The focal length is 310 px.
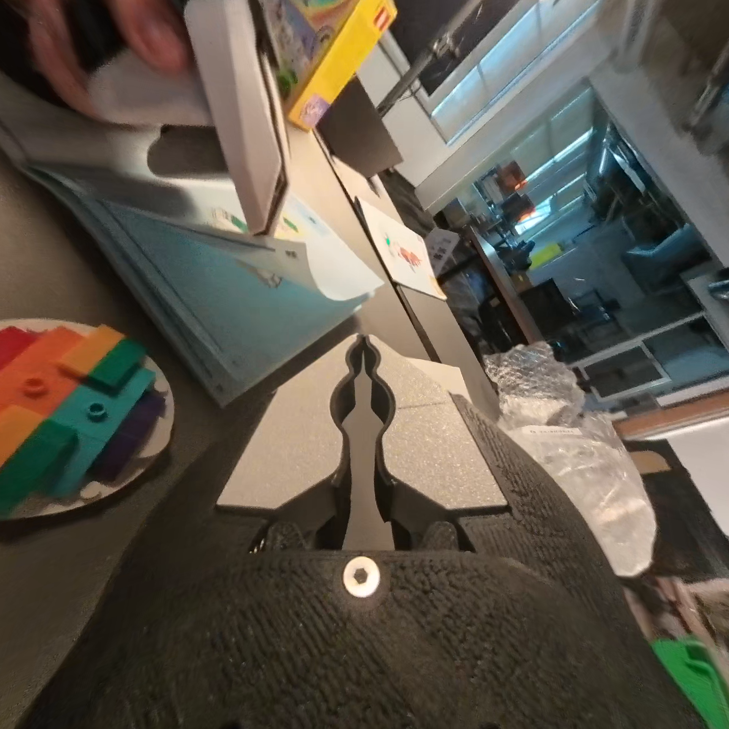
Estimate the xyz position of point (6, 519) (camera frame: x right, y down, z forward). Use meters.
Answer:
(-0.095, 0.041, 0.082)

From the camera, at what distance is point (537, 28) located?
3497mm

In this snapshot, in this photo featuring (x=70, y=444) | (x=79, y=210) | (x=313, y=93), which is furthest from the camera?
(x=313, y=93)

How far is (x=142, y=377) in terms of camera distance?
11.4 cm

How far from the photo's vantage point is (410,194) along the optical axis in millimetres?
4761

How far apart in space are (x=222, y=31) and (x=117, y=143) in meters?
0.112

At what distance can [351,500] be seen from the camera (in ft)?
0.561

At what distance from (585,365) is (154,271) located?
2.058 meters

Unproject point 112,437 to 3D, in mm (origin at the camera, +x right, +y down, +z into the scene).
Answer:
(-82, 24, 100)

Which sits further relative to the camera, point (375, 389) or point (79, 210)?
point (79, 210)

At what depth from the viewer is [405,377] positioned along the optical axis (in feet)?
0.341

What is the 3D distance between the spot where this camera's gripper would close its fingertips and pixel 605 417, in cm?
34.2

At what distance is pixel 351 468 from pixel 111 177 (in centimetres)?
19.3

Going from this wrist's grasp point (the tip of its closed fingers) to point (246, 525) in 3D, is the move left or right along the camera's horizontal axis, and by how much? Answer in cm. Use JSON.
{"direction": "left", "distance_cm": 2.3}

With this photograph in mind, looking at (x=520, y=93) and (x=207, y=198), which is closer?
(x=207, y=198)

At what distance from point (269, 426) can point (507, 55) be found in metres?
5.435

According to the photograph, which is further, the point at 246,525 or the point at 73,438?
the point at 73,438

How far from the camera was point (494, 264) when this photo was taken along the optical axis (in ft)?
7.477

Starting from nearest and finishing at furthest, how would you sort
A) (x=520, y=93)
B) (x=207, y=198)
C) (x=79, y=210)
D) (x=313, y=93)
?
1. (x=79, y=210)
2. (x=207, y=198)
3. (x=313, y=93)
4. (x=520, y=93)

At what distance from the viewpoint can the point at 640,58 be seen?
3.436 metres

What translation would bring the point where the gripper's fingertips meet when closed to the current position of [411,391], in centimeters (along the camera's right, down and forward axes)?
(1.5, 2.2, -5.5)

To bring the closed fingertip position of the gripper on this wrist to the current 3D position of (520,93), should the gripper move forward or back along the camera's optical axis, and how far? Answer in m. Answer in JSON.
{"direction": "forward", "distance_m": 3.959}

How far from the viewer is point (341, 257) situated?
27.0cm

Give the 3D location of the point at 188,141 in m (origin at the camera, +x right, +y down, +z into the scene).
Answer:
(-0.076, -0.096, 0.132)

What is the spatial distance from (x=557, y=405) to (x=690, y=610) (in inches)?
94.63

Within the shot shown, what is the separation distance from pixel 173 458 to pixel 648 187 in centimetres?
610.2

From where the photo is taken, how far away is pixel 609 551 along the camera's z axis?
0.231 meters
